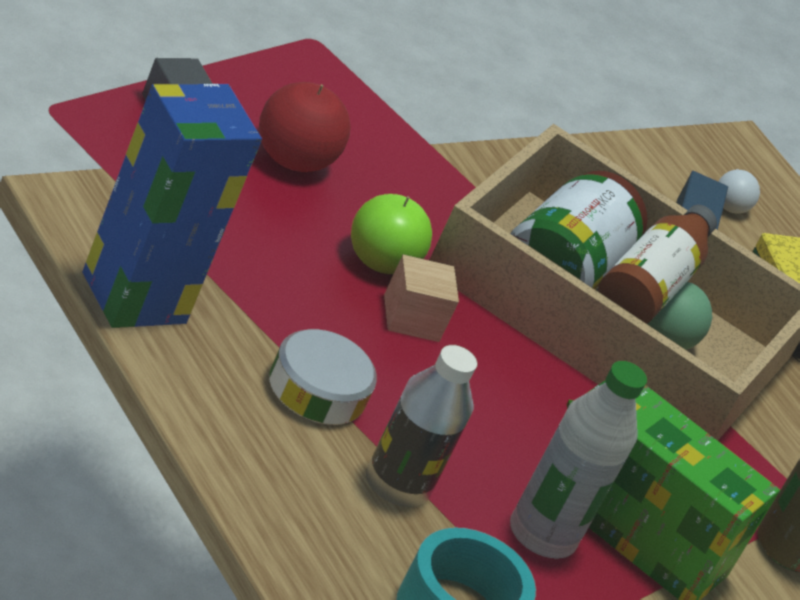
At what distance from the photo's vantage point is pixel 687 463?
2.303m

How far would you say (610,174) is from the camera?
8.581 feet

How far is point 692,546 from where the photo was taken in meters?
2.310

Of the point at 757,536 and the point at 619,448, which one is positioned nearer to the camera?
the point at 619,448

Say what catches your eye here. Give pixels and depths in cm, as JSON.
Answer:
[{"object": "ball", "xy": [685, 317], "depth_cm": 254.6}, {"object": "bottle", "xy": [580, 465], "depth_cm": 226.1}]

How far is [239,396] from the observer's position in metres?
2.338

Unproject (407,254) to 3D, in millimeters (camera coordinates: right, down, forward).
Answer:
(7, -40, 2495)

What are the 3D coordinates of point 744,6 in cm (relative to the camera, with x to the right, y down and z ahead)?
(53.8, -45.8, 446.4)

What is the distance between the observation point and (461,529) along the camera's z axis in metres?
2.236

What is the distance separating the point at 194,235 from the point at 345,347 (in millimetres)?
166

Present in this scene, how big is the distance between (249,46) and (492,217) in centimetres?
133.2

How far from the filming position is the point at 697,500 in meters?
2.291

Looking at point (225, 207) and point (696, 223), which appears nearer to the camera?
point (225, 207)

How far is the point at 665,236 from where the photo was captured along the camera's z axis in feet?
8.288

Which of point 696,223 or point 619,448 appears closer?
point 619,448

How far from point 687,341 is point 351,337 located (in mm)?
318

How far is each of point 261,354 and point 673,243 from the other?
39.2 centimetres

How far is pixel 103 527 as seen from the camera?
3.100m
